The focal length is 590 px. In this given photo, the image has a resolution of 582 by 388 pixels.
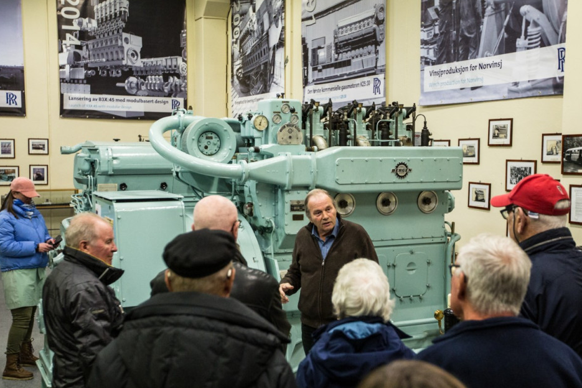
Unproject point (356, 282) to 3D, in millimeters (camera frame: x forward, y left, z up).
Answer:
(1911, -213, -286)

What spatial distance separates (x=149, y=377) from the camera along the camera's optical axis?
149 cm

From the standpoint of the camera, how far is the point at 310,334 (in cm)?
362

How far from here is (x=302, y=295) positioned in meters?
3.62

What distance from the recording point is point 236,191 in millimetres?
4774

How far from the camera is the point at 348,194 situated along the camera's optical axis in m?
4.34

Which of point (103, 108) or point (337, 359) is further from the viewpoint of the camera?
point (103, 108)

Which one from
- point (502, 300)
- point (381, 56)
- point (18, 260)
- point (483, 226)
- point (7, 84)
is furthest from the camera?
point (7, 84)

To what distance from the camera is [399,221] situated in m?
4.53

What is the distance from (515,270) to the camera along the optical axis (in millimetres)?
1563

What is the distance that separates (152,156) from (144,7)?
23.5 ft

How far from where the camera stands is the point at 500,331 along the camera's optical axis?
150 cm

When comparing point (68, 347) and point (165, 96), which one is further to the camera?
point (165, 96)

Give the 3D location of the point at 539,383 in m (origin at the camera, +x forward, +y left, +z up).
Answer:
(1.46, -0.61, -0.47)

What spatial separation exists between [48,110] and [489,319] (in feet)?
35.9

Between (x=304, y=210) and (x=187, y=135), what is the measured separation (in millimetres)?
1169

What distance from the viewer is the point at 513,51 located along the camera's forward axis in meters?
5.94

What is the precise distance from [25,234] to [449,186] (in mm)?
3313

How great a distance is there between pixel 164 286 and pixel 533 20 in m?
4.90

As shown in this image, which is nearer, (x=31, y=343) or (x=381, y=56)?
(x=31, y=343)

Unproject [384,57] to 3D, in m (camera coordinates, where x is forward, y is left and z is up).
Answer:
(7.84, -1.23, 1.81)

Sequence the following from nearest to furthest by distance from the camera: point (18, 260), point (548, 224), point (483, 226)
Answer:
point (548, 224), point (18, 260), point (483, 226)

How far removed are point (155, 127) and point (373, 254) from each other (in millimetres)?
2096
